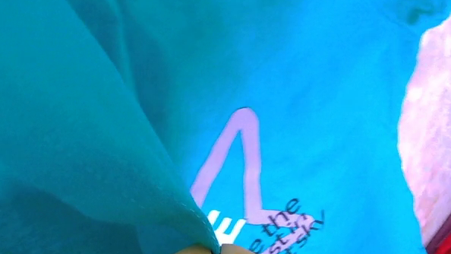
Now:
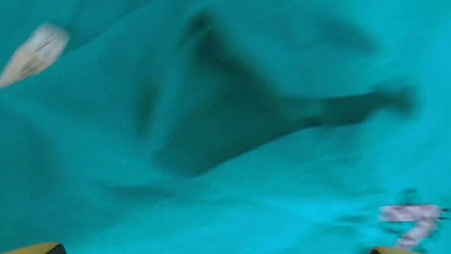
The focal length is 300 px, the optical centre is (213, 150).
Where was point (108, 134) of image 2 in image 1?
out of view
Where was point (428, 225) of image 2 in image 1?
[299, 232]
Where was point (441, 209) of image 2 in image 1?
[314, 220]
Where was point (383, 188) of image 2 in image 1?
[273, 192]
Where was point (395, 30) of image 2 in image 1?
[323, 45]
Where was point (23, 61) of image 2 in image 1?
out of view
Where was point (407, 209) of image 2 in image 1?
[287, 215]
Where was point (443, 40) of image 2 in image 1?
[358, 70]
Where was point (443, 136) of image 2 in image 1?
[334, 157]
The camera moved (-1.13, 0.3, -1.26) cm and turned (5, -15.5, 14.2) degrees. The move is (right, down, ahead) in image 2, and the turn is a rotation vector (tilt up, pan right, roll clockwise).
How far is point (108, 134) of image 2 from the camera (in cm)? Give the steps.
Match in image 1: out of view, so can't triangulate
Depth ≈ 12.5 cm
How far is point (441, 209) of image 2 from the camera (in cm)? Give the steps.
Match in image 1: (314, 220)
Lens distortion: small
Corrected for the turn = (314, 220) rotated by (-5, 15.5, -14.2) degrees = (441, 218)
Parallax in y = 218 - 209 = 9 px, too small to triangulate
Depth ≈ 21.8 cm
